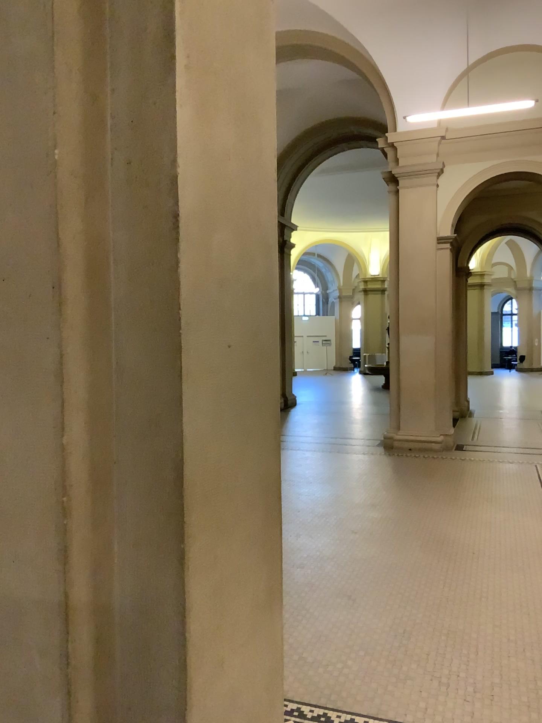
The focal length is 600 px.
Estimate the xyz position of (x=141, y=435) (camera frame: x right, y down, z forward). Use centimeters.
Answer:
(-30, 19, 138)

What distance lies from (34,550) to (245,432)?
0.65 m

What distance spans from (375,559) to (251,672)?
2.88m

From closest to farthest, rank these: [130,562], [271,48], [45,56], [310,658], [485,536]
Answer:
[45,56]
[130,562]
[271,48]
[310,658]
[485,536]

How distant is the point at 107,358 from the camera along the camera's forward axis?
55.0 inches

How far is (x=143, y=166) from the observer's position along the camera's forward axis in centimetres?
137

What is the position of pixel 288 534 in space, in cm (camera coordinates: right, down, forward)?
(15, 149, 496)

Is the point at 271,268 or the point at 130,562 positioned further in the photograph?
the point at 271,268

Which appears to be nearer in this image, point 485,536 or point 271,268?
point 271,268

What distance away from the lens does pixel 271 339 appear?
1.87 metres

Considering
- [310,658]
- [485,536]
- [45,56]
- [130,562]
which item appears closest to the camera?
[45,56]

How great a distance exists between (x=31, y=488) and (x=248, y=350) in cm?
70

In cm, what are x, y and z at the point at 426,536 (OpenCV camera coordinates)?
(126, 147, 483)

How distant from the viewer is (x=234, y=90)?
1.63 m

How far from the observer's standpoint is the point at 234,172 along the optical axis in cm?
164

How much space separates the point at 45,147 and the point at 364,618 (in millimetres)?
3180

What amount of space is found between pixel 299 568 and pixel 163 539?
3109mm

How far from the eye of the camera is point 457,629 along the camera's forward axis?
3379 mm

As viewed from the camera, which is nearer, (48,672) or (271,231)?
(48,672)

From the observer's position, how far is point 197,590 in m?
1.44

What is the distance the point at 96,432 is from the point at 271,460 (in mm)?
686

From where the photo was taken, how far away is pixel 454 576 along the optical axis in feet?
13.5

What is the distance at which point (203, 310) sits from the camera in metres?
1.47
